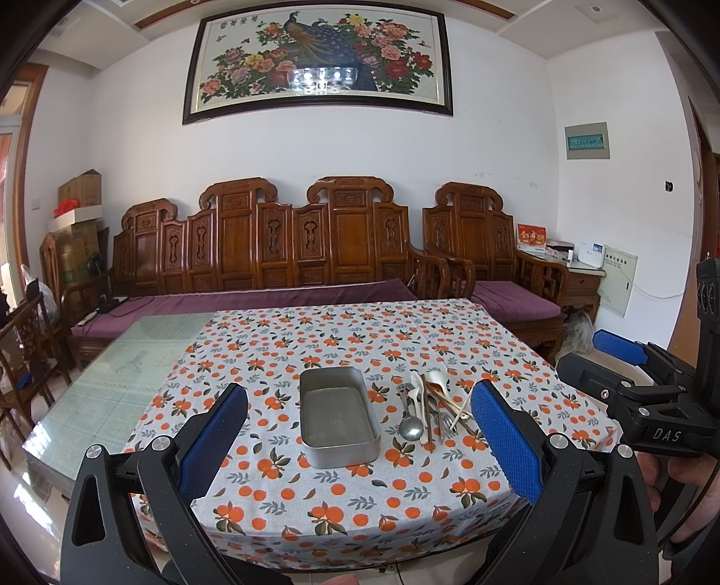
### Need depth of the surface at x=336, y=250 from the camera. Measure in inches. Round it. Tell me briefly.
The camera is separated from the surface at x=336, y=250 by 64in.

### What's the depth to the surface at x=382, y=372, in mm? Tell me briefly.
Relative to the camera, the surface at x=382, y=372 sits at a depth of 628mm.

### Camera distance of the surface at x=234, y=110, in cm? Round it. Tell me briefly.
Along the camera's viewing axis, the surface at x=234, y=110 is 130cm out.

